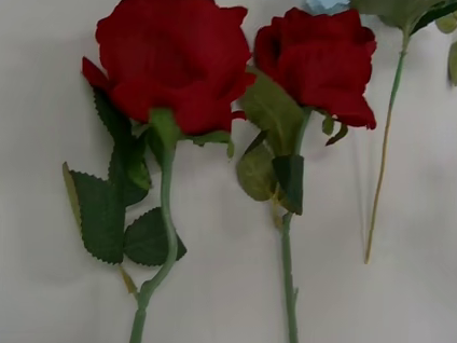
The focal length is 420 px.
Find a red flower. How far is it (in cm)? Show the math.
Position in the image: (185, 52)
Endpoints: (97, 27), (246, 86)
Size in the image = sqrt((246 - 97)^2 + (86 - 27)^2) = 160 px
True size ≈ 6.9 cm
Distance = focal length * true size / size in the image = 420 * 6.9 / 160 = 18.1 cm
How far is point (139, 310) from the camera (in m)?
0.213
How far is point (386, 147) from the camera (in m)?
0.397
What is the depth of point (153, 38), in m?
0.176
